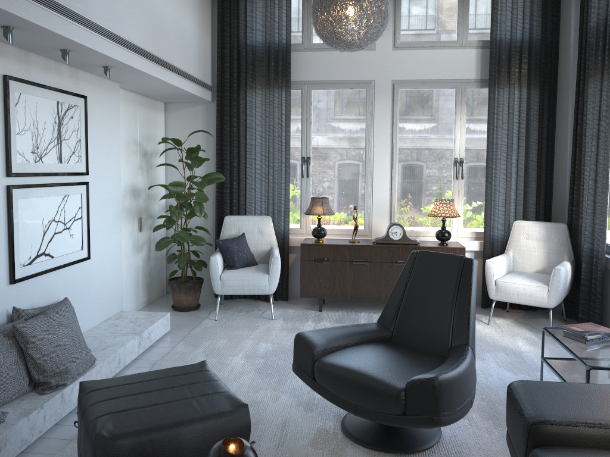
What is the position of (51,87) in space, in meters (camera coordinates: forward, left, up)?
(3.08, 1.48, 0.70)

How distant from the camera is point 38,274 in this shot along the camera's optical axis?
299cm

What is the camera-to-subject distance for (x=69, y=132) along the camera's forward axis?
10.8ft

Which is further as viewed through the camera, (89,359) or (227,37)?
(227,37)

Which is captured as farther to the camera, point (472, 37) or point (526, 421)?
point (472, 37)

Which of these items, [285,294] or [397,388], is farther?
[285,294]

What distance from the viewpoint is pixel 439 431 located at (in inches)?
98.2

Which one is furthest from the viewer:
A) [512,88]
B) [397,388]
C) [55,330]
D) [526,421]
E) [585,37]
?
[512,88]

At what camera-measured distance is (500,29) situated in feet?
15.2

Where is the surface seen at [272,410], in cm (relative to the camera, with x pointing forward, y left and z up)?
(273, 17, -105)

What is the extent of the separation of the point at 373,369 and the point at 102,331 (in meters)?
2.06

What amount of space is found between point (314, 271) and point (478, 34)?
260 cm

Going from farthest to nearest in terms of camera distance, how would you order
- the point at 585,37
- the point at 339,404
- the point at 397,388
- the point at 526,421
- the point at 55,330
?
the point at 585,37, the point at 55,330, the point at 339,404, the point at 397,388, the point at 526,421

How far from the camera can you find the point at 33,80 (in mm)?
2944

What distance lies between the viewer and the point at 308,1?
4.91 meters

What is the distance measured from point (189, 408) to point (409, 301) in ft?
4.34

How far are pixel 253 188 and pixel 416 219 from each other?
1568 millimetres

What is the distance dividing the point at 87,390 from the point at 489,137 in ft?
12.6

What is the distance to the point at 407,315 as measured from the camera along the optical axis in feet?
9.14

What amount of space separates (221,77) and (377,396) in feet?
11.7

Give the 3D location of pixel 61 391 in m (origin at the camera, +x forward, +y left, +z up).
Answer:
(2.59, 1.20, -0.91)

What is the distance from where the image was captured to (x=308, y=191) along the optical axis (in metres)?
5.04

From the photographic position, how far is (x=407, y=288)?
9.29ft
